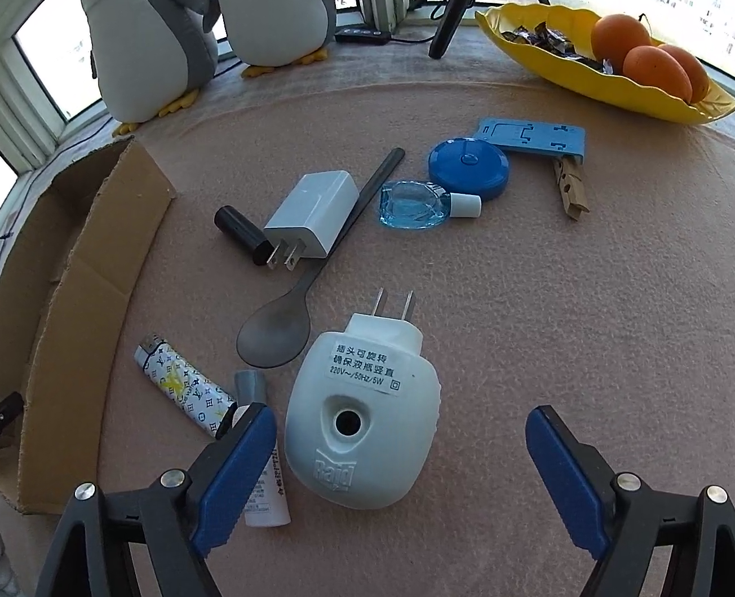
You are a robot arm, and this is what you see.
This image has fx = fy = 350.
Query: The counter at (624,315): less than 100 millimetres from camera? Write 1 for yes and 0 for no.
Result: 0
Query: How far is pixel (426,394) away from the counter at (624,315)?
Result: 124 millimetres
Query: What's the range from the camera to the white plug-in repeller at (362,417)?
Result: 106 millimetres
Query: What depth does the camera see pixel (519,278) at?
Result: 167 millimetres
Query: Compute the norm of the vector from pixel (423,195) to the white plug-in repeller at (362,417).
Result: 125 millimetres
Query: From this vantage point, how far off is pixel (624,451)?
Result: 118 millimetres
